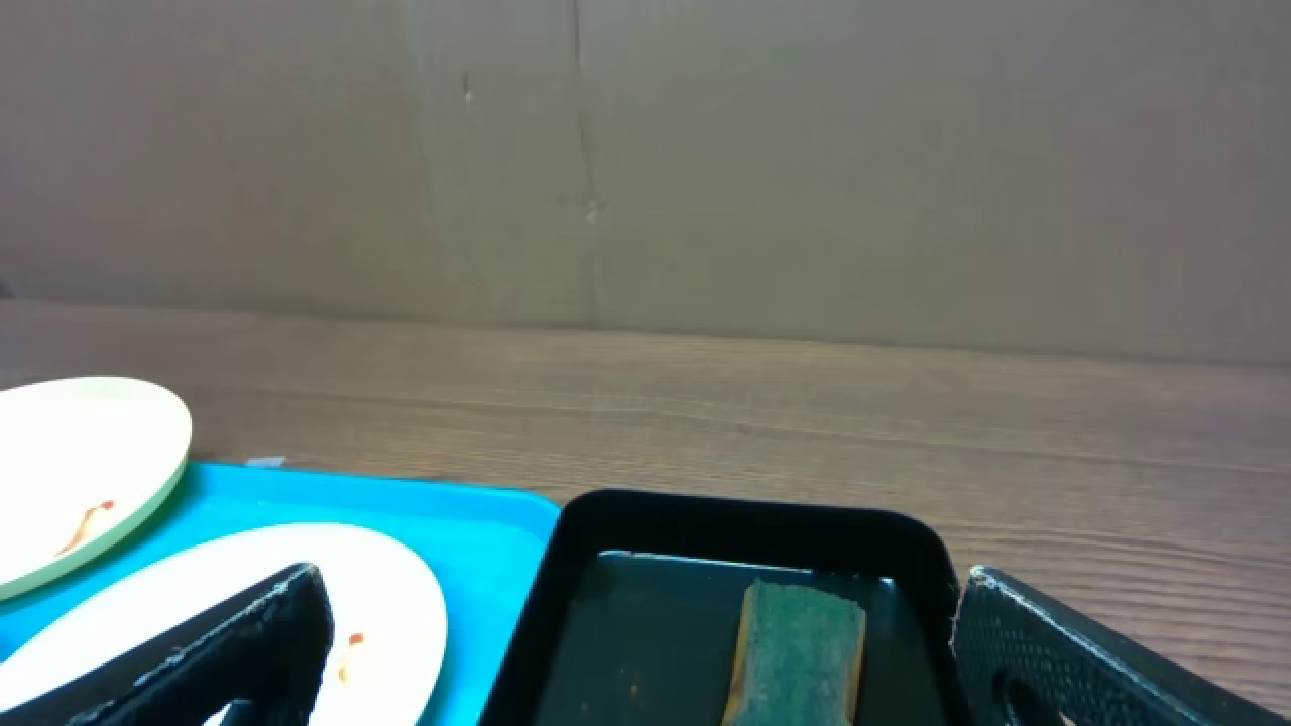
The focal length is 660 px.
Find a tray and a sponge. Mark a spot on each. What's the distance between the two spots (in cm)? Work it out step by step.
Tray: pixel (477, 531), depth ≈ 38.0 cm
Sponge: pixel (799, 646), depth ≈ 26.9 cm
Gap in the image plane ≈ 16.1 cm
Depth gap = 38.0 - 26.9 = 11.1 cm
Straight-line distance = sqrt(gap in the image plane^2 + depth gap^2) = sqrt(16.1^2 + 11.1^2) = 19.6 cm
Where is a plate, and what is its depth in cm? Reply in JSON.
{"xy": [95, 432], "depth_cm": 44.2}
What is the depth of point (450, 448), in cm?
46.7
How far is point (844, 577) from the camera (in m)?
0.337
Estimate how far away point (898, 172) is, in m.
0.543
